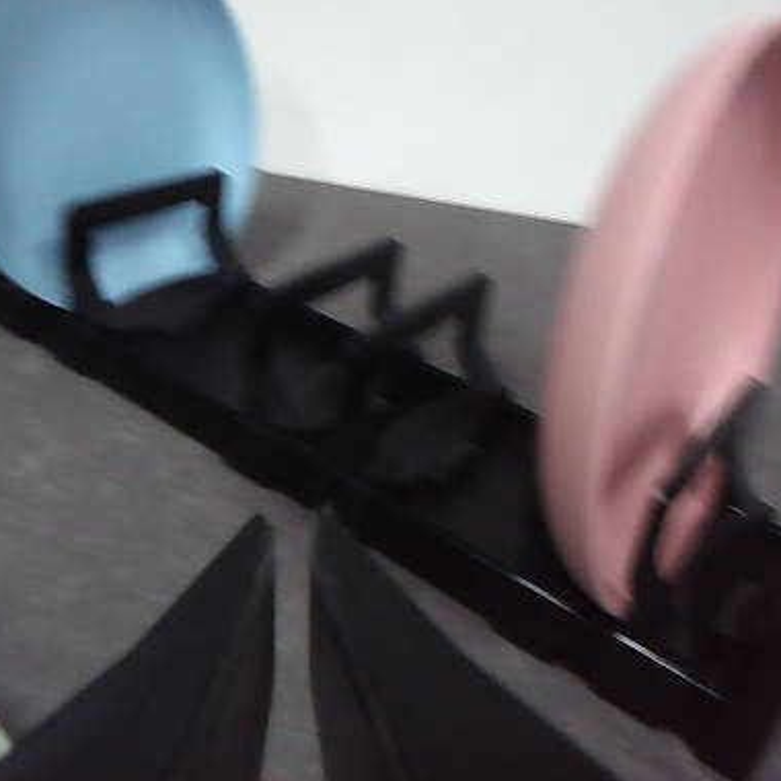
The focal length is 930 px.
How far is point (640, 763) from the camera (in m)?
0.281
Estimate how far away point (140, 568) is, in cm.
32.9
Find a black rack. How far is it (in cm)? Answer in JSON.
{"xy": [368, 459], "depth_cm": 35.9}
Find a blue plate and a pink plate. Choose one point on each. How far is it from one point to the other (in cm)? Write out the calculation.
Blue plate: pixel (91, 68), depth ~ 47.2 cm
Pink plate: pixel (675, 303), depth ~ 36.0 cm
Offset across the image ~ 27.7 cm
Depth offset = 47.2 - 36.0 = 11.2 cm
Straight-line distance = sqrt(offset across the image**2 + depth offset**2) = sqrt(27.7**2 + 11.2**2) = 29.9 cm
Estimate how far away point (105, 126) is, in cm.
48.0
